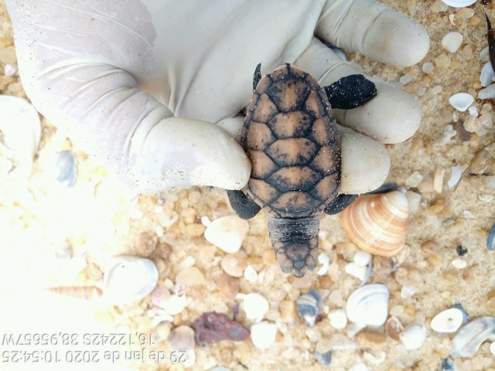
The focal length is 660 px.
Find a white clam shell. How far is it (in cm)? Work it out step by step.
Pixel: (129, 279)
Endpoints: (104, 291), (155, 267)
Size in pixels = √((155 − 104)² + (291 − 267)²) = 56 px
True size ≈ 1.8 cm
Distance from the camera = focal length × true size ÷ size in pixels = 660 × 1.8 ÷ 56 = 21.2 cm
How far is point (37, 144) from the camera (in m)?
0.211
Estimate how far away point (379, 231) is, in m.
0.201
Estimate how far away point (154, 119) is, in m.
0.156
